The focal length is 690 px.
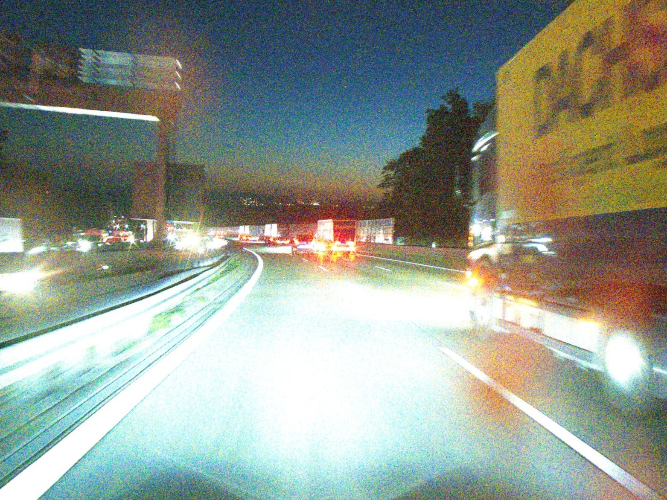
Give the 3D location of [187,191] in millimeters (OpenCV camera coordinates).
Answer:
(-4789, -1834, 22431)

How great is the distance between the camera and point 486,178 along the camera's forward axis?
10.7 meters

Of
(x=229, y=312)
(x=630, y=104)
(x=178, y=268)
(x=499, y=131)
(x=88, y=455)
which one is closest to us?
(x=88, y=455)

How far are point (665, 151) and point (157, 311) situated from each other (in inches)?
323

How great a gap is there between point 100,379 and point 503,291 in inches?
225

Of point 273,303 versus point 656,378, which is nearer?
point 656,378

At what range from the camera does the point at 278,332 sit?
12.3 meters

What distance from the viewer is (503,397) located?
7.07 metres

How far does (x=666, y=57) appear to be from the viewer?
221 inches

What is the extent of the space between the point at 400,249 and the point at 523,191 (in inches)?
2577

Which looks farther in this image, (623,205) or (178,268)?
(178,268)

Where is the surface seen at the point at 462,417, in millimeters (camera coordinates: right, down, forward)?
(1159, 1437, 6234)

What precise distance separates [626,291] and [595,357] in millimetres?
1345

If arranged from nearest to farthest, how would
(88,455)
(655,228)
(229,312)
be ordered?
(88,455) < (655,228) < (229,312)

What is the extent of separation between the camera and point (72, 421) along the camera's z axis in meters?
6.02

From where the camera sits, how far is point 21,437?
17.9 ft

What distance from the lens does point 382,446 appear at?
208 inches

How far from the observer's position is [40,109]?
21191mm

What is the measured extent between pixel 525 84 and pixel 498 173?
1.83 meters

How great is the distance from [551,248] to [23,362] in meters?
5.74

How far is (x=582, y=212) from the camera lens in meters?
7.24

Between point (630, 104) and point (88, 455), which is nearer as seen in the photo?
point (88, 455)

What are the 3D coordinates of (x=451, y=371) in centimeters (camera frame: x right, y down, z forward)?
(145, 143, 855)
